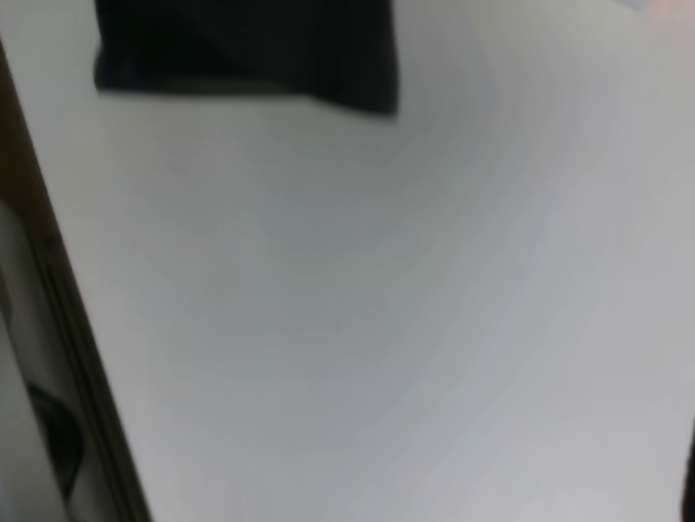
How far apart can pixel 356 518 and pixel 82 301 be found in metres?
0.162

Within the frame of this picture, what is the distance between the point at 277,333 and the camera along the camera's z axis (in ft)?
1.356

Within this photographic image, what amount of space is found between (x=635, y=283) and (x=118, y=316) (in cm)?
24.6

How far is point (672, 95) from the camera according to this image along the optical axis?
0.441 m

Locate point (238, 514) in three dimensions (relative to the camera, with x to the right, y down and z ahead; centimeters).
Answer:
(-4.9, 11.4, 39.6)

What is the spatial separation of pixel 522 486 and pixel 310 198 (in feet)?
0.552

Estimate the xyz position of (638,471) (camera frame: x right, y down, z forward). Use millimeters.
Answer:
(134, 97, 400)

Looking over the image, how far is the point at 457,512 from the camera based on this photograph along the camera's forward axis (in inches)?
15.64

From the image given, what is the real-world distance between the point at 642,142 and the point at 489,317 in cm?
11.9

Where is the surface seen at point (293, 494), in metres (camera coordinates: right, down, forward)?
(-0.025, 0.106, 0.398)

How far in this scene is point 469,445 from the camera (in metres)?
0.404

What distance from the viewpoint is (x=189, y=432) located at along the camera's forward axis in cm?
40.3

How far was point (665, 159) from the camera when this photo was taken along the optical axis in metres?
0.434

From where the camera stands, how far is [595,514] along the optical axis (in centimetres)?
39.6

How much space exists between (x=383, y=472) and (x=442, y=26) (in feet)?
0.728

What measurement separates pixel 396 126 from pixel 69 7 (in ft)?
0.559

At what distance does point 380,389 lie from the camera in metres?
0.409

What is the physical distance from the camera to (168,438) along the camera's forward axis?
40.3 cm
